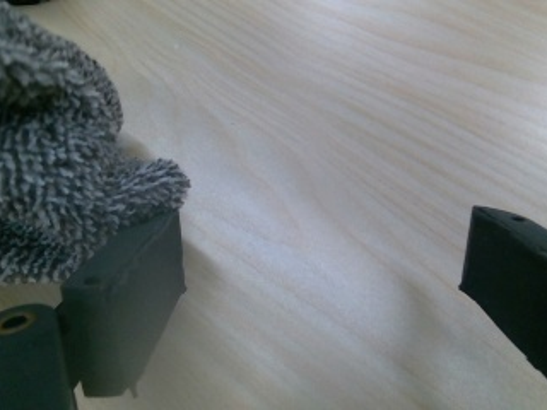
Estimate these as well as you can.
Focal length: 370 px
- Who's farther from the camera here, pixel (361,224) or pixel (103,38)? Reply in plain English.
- Pixel (103,38) is the farther one.
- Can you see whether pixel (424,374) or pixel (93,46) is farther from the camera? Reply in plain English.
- The farther one is pixel (93,46).
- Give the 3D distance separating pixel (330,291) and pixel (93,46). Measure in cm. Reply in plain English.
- roughly 15.6 centimetres
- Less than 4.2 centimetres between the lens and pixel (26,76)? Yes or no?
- No.
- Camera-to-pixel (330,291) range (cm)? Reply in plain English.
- It's roughly 12.0 centimetres from the lens.
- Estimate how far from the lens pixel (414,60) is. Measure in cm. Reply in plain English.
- About 16.7 centimetres from the camera.
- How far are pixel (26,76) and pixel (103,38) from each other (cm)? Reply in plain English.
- Around 11.8 centimetres, point to point.
